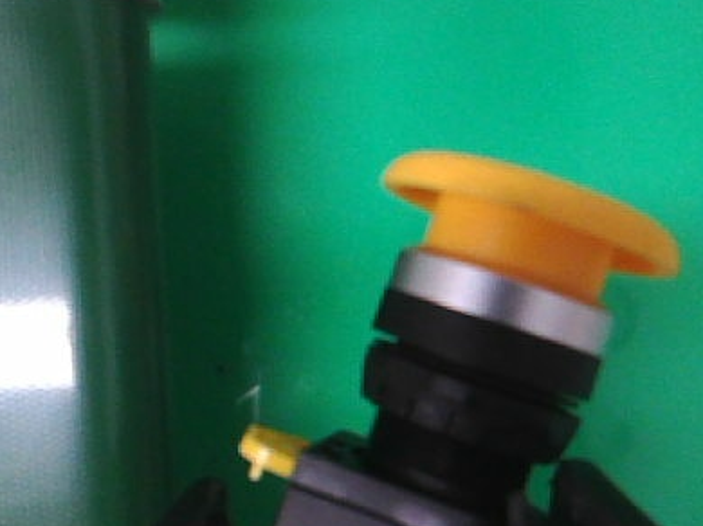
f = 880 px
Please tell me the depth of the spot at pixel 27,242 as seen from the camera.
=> 141 millimeters.
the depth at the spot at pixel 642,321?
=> 204 millimeters.
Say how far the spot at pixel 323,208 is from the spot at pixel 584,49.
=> 75 millimeters.
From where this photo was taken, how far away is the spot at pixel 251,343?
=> 204 millimeters.
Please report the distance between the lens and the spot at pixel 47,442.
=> 139 millimeters.
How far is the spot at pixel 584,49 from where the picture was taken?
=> 216 millimeters.
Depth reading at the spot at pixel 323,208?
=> 209 millimeters.
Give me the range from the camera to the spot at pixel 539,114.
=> 214 millimeters.
